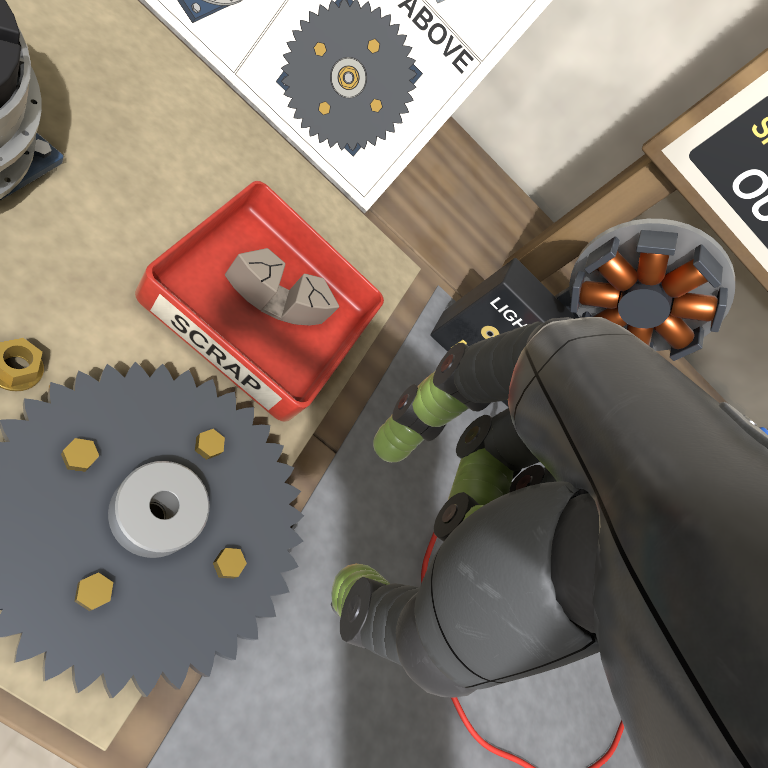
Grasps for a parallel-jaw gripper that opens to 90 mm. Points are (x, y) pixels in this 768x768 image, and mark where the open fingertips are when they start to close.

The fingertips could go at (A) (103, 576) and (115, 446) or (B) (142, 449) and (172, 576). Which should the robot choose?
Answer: B

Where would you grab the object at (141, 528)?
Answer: [[110, 459], [201, 563]]

